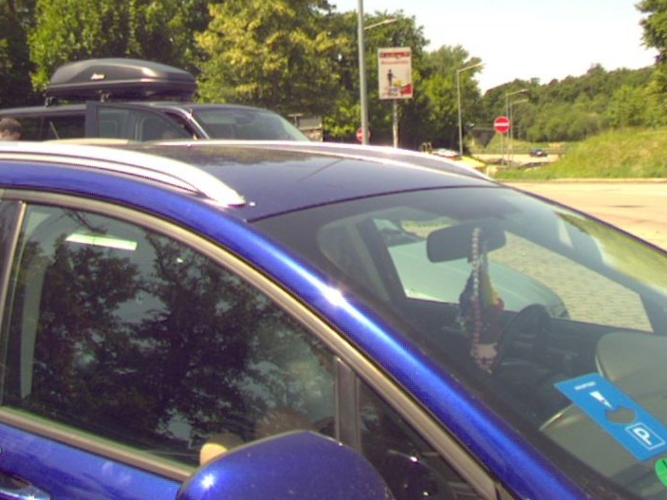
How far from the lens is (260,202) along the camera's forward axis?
249 cm

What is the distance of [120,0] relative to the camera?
110ft

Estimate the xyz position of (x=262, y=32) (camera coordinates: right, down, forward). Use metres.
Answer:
(-1.89, -5.54, 24.45)

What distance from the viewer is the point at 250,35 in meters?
23.6

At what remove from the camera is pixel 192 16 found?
66706 mm

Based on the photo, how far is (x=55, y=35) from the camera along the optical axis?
111ft

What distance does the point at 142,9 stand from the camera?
33.9 m

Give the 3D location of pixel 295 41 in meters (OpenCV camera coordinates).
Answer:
(-0.97, -5.05, 23.21)

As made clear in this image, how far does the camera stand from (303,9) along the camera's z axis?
81.6 ft

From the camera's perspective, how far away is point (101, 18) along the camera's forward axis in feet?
108

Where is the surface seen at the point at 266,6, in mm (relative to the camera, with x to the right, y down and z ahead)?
(-1692, -5921, 23220)

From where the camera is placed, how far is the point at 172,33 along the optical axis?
34.8m
